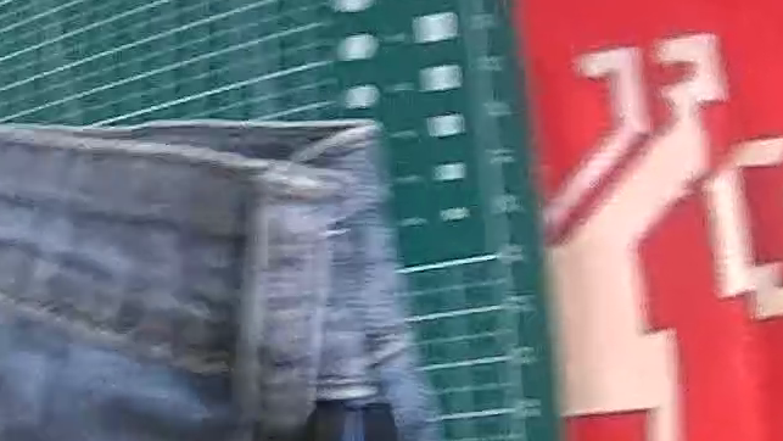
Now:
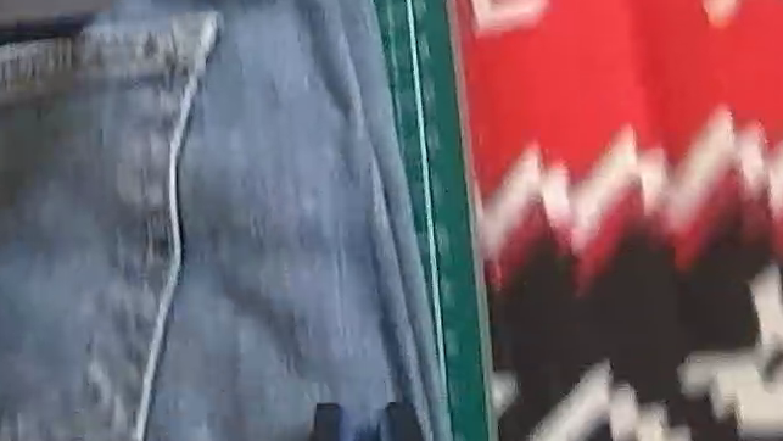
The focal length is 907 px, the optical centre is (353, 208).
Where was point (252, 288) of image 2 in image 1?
out of view
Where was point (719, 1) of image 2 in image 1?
out of view
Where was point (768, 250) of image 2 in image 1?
out of view
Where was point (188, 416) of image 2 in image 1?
out of view
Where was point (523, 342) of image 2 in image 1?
out of view
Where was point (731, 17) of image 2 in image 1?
out of view
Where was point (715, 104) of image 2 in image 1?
out of view
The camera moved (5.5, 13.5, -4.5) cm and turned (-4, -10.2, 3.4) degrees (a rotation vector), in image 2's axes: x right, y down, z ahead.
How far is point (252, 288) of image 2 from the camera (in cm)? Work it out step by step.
Same point in image 1: out of view, so can't triangulate
Estimated depth: about 18.7 cm
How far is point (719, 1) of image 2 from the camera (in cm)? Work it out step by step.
Same point in image 1: out of view, so can't triangulate
Estimated depth: about 15.4 cm
